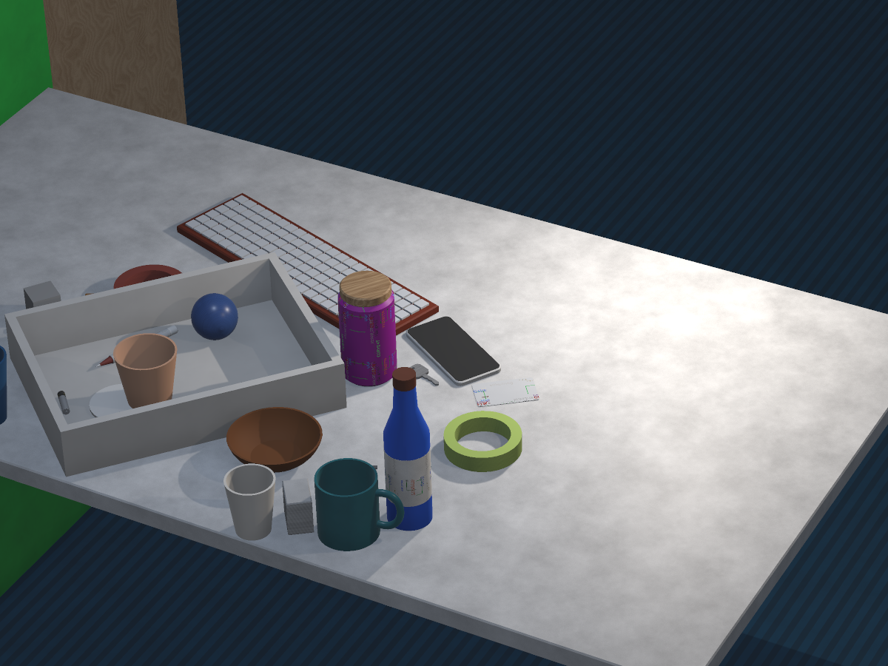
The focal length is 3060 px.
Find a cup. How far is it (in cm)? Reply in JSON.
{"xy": [146, 368], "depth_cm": 424.3}
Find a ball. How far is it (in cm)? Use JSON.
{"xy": [214, 316], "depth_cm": 431.1}
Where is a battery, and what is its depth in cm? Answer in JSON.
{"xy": [64, 402], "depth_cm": 422.1}
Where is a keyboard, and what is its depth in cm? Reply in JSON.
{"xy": [298, 254], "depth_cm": 450.4}
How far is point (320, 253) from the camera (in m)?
4.506
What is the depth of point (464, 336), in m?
4.337
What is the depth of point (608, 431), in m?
4.159
